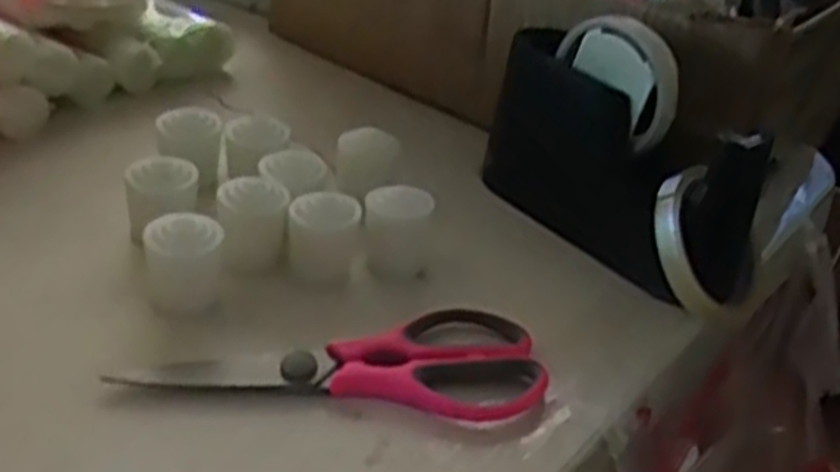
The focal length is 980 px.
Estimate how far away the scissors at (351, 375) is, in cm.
49.4
